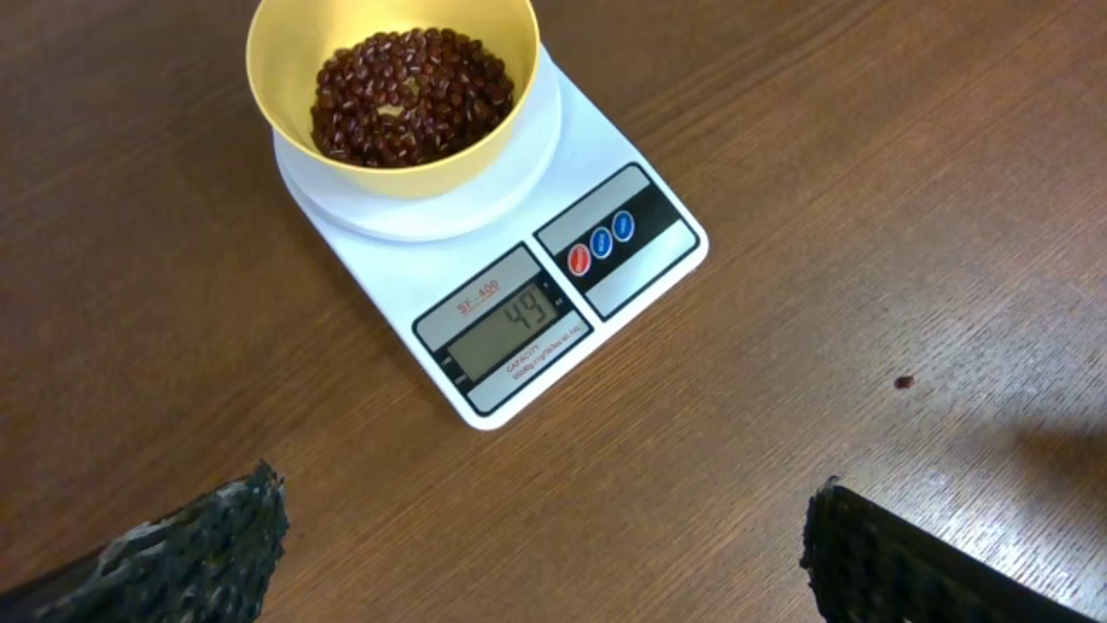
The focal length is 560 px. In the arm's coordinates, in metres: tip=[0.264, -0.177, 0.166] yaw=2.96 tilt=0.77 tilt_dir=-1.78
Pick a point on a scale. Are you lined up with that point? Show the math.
Scale: at (509, 267)
Spot straight below the gripper: (542, 500)
Gap right in the image ≈ -0.017 m
Gap up in the image ≈ 0.107 m
Image right, in the arm's axes = (cos(yaw), sin(yaw)) = (cos(2.96), sin(2.96)) = (-0.984, 0.181)
Image up, in the arm's axes = (-sin(yaw), cos(yaw)) = (-0.181, -0.984)
Move = gap right · image right + gap up · image up = -0.017 · (-0.984, 0.181) + 0.107 · (-0.181, -0.984) = (-0.003, -0.108) m
Goal = tip + move = (0.264, -0.177) + (-0.003, -0.108) = (0.261, -0.285) m
Length of the move = √((-0.003)² + (-0.108)²) = 0.108 m
Lined up (within 0.02 m)? 0.108 ≥ 0.02, so no
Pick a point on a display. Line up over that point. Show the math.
Display: at (524, 314)
Spot straight below the gripper: (542, 500)
Gap right in the image ≈ -0.008 m
Gap up in the image ≈ 0.085 m
Image right, in the arm's axes = (cos(yaw), sin(yaw)) = (cos(2.96), sin(2.96)) = (-0.984, 0.181)
Image up, in the arm's axes = (-sin(yaw), cos(yaw)) = (-0.181, -0.984)
Move = gap right · image right + gap up · image up = -0.008 · (-0.984, 0.181) + 0.085 · (-0.181, -0.984) = (-0.008, -0.085) m
Goal = tip + move = (0.264, -0.177) + (-0.008, -0.085) = (0.256, -0.262) m
Length of the move = √((-0.008)² + (-0.085)²) = 0.085 m
Lined up before the move (within 0.02 m)? 0.085 ≥ 0.02, so no
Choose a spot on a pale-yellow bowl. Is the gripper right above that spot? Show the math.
Pale-yellow bowl: at (301, 28)
Spot straight below the gripper: (542, 500)
Gap right in the image ≈ -0.110 m
Gap up in the image ≈ 0.200 m
Image right, in the arm's axes = (cos(yaw), sin(yaw)) = (cos(2.96), sin(2.96)) = (-0.984, 0.181)
Image up, in the arm's axes = (-sin(yaw), cos(yaw)) = (-0.181, -0.984)
Move = gap right · image right + gap up · image up = -0.110 · (-0.984, 0.181) + 0.200 · (-0.181, -0.984) = (0.072, -0.217) m
Goal = tip + move = (0.264, -0.177) + (0.072, -0.217) = (0.336, -0.394) m
Length of the move = √(0.072² + (-0.217)²) = 0.229 m
Lined up (within 0.02 m)? 0.229 ≥ 0.02, so no
